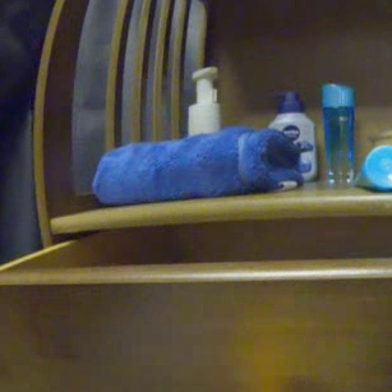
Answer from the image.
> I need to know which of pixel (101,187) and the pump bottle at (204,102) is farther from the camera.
The pump bottle at (204,102), by depth.
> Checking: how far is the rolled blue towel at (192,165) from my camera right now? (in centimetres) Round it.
Around 34 cm.
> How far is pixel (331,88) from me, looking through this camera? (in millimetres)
Somewhere near 491 mm.
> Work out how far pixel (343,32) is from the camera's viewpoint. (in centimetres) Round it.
I'd say 57 cm.
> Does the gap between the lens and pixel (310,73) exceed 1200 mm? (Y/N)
N
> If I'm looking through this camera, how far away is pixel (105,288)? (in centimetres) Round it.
Maybe 15 cm.
